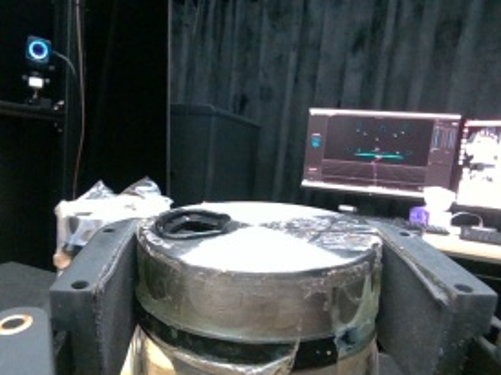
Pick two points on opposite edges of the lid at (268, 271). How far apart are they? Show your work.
Actual span ~ 4.6 cm
Opposite edges: (139, 271), (375, 271)
Apparent span = 375 - 139 = 236 px
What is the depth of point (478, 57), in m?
1.702
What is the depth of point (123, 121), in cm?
146.1
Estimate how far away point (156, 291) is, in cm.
7.7
